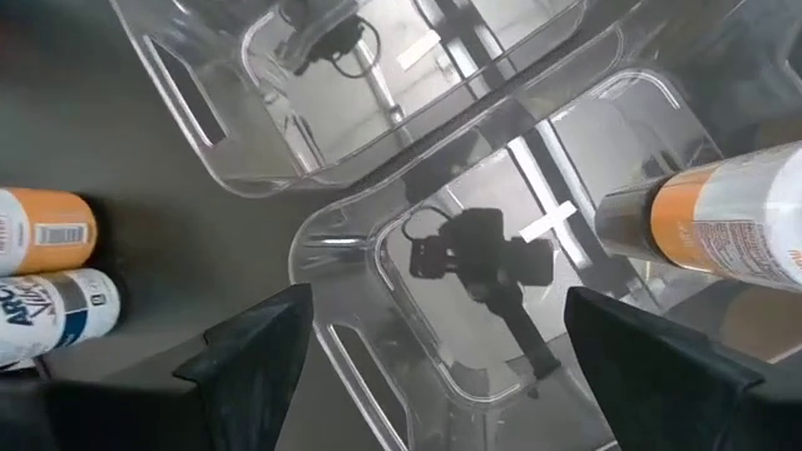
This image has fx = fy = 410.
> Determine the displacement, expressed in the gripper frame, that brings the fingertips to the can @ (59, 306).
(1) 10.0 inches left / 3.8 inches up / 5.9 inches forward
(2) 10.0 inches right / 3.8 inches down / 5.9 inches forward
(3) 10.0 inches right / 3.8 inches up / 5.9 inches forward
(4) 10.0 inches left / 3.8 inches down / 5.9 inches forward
4
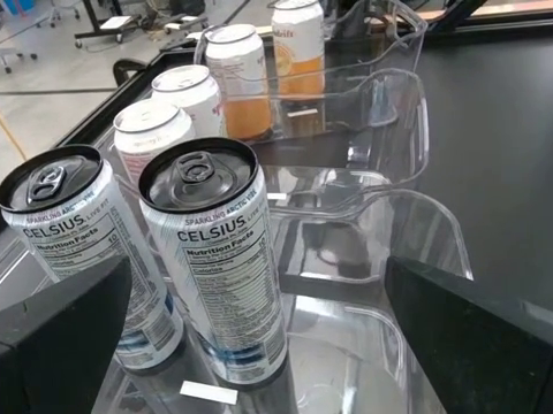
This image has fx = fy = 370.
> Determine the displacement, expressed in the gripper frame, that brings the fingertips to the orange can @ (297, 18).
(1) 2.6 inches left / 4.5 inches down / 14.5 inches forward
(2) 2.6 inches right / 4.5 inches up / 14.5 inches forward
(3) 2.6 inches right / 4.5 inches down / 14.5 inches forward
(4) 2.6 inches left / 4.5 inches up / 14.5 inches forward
2
